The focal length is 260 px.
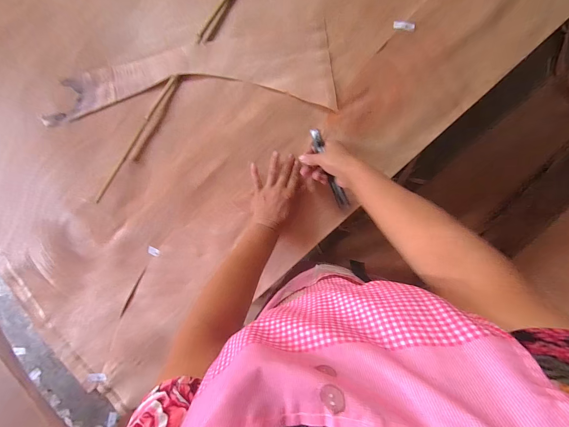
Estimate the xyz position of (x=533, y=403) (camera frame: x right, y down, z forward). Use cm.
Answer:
(13.5, 10.3, 14.0)

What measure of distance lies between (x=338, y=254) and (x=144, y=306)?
0.945 m

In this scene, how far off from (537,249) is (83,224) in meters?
1.457

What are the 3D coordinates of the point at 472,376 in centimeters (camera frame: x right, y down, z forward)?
(11.8, 10.2, 16.3)

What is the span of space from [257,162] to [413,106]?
1.067 feet

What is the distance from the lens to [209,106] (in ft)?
1.681

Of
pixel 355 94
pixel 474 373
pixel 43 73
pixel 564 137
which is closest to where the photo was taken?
pixel 474 373

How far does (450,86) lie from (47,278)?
2.959 ft

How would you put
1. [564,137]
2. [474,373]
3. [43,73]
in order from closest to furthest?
[474,373] → [43,73] → [564,137]

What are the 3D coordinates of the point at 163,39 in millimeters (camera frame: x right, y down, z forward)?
(-250, -359, 533)

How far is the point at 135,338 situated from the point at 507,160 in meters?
1.893

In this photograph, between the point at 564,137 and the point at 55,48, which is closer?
the point at 55,48

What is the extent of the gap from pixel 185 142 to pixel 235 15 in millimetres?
273

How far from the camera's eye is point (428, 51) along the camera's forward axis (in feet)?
1.653

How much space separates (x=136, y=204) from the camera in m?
0.517

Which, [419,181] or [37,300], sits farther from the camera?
[419,181]

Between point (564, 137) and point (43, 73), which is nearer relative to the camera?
point (43, 73)

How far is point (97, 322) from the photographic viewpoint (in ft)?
1.683

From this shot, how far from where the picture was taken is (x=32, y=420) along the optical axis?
1137mm

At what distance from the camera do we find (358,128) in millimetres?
507

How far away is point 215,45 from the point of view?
0.517 meters

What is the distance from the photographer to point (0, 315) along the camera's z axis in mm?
541

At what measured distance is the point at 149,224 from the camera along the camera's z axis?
20.32 inches
